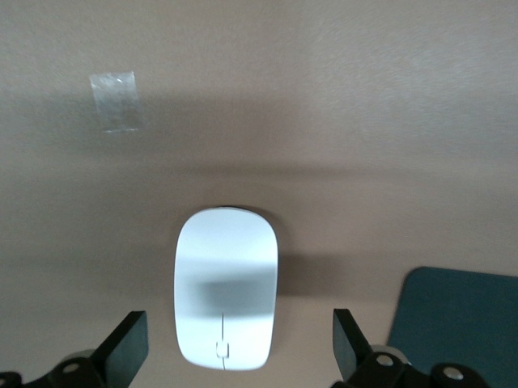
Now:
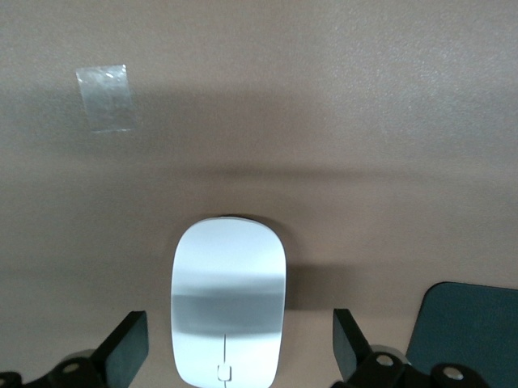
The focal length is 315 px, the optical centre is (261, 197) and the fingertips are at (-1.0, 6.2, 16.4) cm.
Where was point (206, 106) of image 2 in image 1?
[206, 108]
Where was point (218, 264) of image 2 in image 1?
[217, 251]
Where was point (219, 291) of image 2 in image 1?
[217, 277]
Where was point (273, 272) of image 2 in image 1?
[266, 259]
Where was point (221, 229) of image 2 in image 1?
[219, 219]
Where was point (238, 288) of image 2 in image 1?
[234, 273]
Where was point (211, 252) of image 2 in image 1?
[210, 240]
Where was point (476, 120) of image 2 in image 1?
[446, 120]
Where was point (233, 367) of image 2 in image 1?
[230, 344]
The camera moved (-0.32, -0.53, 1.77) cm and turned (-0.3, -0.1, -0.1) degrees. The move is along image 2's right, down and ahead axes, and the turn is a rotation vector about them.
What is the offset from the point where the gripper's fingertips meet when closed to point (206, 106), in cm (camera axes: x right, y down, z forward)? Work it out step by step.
Match in image 1: (206, 108)
Lens distortion: small
Without the rotation = (206, 108) rotated by (0.3, 0.1, 0.1) degrees = (207, 106)
Disparity in x = 207 − 206 = 1 px, too small to triangulate
Depth ≈ 15.0 cm
Right of the camera = (x − centre x) × depth ÷ focal length = (206 − 261) × 15.0 ÷ 315 = -2.6 cm
Down from the camera = (y − centre y) × depth ÷ focal length = (106 − 197) × 15.0 ÷ 315 = -4.3 cm
From the fingertips = (right, down, depth) − fingertips = (-2.6, -4.3, 15.0) − (-1.0, 6.2, 16.4) = (-1.6, -10.5, -1.4) cm
Is that point where the fingertips would close? no
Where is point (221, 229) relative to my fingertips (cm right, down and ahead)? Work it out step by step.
Match in image 1: (219, 219)
Lens distortion: small
Without the rotation = (219, 219) rotated by (0.3, 0.1, 0.1) degrees = (220, 217)
Disparity in y = 217 − 229 = -12 px
Pixels from centre = 217 − 197 = 20 px
Depth = (focal length × move down − pixels from centre × move ahead) ÷ disparity = (315 × (-0.53) − 20 × 1.77) ÷ (-12) = (-166.95 − 35.4) ÷ (-12) = -202.35 ÷ (-12) = 16.9 cm
Right of the camera = (x − centre x) × depth ÷ focal length = (221 − 261) × 16.9 ÷ 315 = -2.1 cm
Down from the camera = (y − centre y) × depth ÷ focal length = (229 − 197) × 16.9 ÷ 315 = 1.7 cm
From the fingertips = (right, down, depth) − fingertips = (-2.1, 1.7, 16.9) − (-1.0, 6.2, 16.4) = (-1.1, -4.5, 0.5) cm
Is that point where the fingertips would close? no
